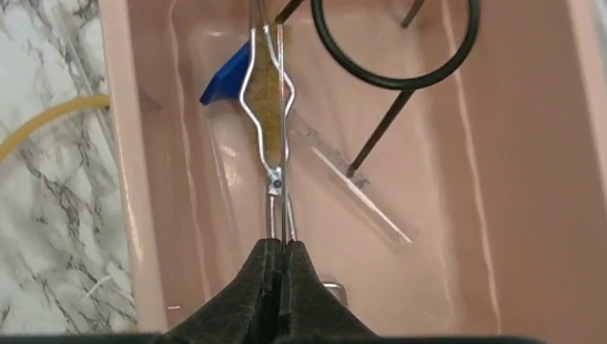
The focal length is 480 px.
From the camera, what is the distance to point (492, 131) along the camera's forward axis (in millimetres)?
288

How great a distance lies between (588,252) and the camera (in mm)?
224

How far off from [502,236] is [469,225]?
3.1cm

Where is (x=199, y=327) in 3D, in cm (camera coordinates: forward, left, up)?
(7.9, 1.7, -2.6)

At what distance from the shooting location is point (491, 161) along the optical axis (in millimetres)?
294

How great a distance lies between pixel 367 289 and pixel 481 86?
153 mm

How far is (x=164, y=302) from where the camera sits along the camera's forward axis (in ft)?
0.608

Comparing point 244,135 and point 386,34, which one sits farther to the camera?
point 386,34

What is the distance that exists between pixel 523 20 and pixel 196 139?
0.680ft

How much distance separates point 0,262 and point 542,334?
33.6 centimetres

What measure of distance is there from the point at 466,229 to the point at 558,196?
0.294 ft

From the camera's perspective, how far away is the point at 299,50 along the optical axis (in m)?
0.350

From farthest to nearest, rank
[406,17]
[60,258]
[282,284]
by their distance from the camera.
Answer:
[406,17], [60,258], [282,284]

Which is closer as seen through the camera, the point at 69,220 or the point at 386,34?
the point at 69,220

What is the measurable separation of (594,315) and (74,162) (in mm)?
317

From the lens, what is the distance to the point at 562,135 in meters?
0.232

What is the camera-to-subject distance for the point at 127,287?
1.046ft

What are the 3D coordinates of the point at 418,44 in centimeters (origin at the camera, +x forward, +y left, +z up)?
(35.8, -8.5, 9.3)

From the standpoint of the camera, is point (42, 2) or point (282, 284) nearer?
point (282, 284)

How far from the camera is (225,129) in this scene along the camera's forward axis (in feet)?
1.107

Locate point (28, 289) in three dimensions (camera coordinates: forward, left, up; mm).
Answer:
(311, 181, -77)

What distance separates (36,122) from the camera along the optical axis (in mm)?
312

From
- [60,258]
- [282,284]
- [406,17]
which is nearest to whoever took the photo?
[282,284]
